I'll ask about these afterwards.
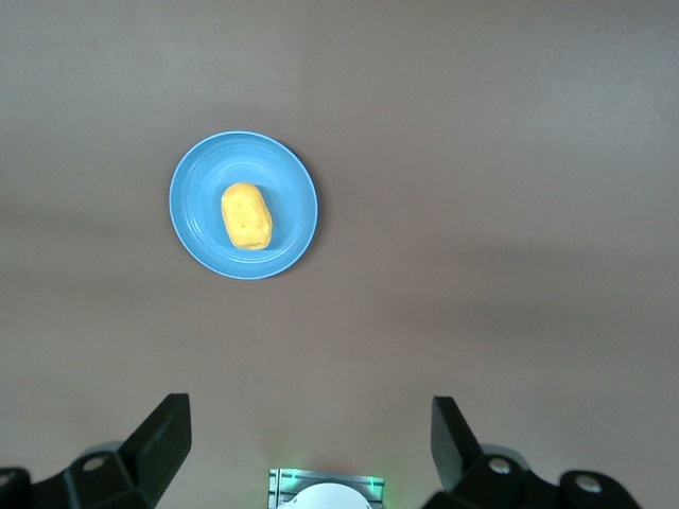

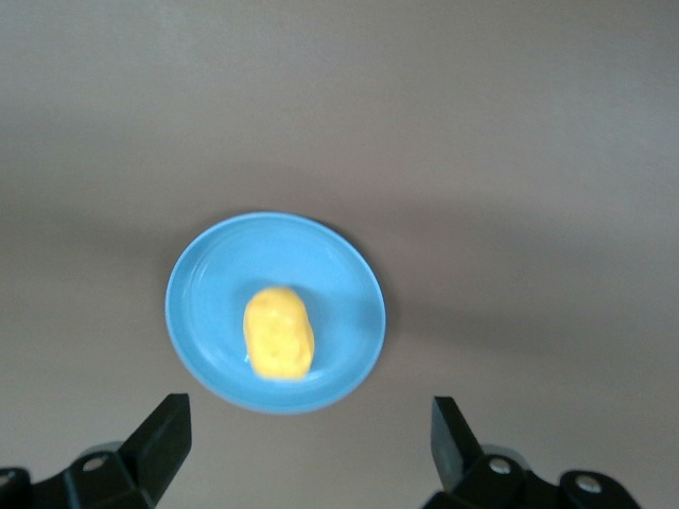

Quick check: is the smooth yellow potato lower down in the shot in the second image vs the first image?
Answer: yes
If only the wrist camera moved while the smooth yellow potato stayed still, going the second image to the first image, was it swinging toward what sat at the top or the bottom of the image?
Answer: the bottom
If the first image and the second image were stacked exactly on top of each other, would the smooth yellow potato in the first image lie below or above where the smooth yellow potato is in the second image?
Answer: above
